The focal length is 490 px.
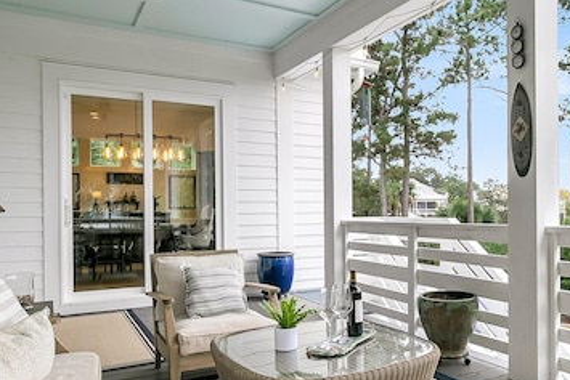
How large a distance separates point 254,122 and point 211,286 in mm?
3530

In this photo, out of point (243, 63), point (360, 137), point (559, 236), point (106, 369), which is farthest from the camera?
point (360, 137)

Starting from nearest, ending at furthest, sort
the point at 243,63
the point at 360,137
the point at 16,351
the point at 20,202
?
the point at 16,351, the point at 20,202, the point at 243,63, the point at 360,137

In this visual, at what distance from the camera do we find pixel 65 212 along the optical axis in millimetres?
5574

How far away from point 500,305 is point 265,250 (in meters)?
3.40

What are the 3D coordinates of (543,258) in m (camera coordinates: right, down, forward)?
(1.59, 0.42, 2.84)

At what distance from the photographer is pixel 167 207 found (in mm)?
6114

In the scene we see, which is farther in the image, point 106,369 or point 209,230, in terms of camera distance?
point 209,230

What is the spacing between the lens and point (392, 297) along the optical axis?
421 cm

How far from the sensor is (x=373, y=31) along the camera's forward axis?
4.73 metres

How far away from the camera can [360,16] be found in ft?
15.4

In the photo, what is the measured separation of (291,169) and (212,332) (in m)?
3.91

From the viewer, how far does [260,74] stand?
6.53 meters

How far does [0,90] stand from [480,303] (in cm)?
507

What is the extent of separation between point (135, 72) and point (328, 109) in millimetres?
2354

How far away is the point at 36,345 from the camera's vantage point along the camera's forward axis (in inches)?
71.4

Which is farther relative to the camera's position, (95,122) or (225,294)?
(95,122)

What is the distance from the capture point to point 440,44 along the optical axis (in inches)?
269

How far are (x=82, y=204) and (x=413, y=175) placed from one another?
14.5 feet

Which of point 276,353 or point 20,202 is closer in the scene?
point 276,353

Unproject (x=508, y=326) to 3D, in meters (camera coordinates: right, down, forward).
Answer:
(1.48, 0.90, 3.06)

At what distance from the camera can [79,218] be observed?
572 centimetres

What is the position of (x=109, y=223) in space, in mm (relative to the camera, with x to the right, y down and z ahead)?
(-1996, 409, 5889)
